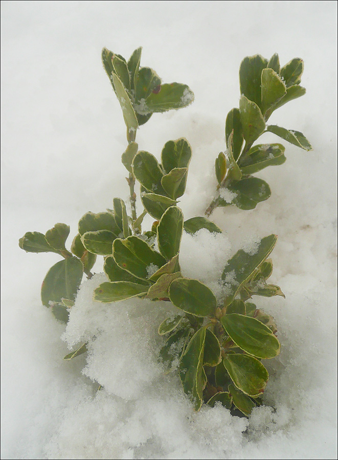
Query: Before I go further, how long is the green leaf located at (194, 368)?
Result: The physical length of the green leaf located at (194, 368) comes to roughly 39mm.
